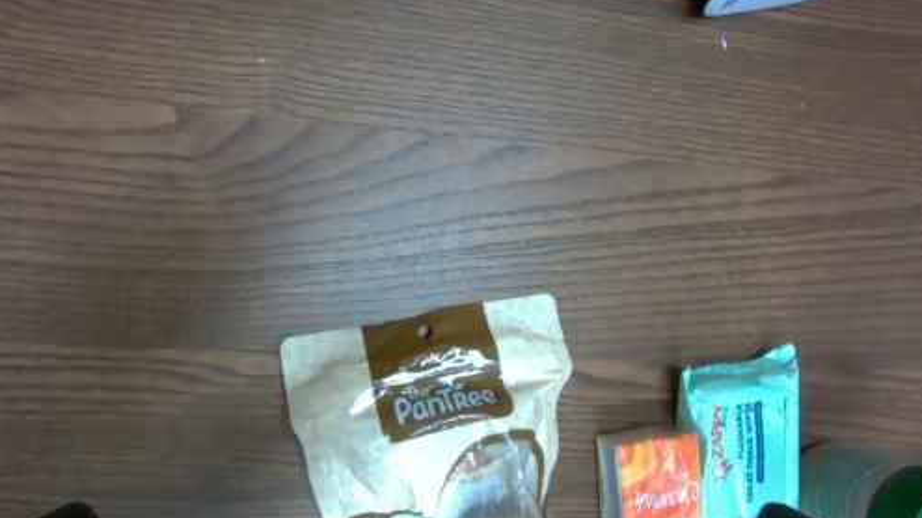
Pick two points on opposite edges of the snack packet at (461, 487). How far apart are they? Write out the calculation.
Real size ≈ 12.7 cm
Edges: (319, 506), (548, 477)
Size in pixels = sqrt((548 - 319)^2 + (506 - 477)^2) = 231 px
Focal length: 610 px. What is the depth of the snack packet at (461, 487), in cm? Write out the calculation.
Distance = focal length * real size / size in pixels = 610 * 12.7 / 231 = 33.5 cm
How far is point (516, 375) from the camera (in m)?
0.32
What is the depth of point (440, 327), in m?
0.33
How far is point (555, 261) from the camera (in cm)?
34.6
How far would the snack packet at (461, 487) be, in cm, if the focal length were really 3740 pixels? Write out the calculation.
Distance = focal length * real size / size in pixels = 3740 * 12.7 / 231 = 205.6 cm
